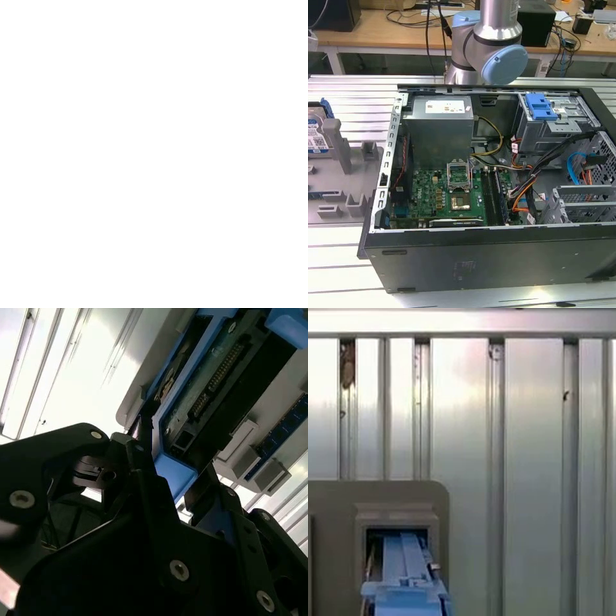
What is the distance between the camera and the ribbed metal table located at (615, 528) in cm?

30.0

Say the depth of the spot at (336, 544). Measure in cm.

26.7

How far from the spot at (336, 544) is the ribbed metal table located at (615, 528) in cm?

15.1

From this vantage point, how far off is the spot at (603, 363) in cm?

29.7

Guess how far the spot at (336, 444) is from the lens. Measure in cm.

27.5

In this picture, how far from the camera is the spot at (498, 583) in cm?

29.3

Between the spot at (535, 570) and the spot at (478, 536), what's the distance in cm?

3.6

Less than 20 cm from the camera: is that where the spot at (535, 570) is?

no

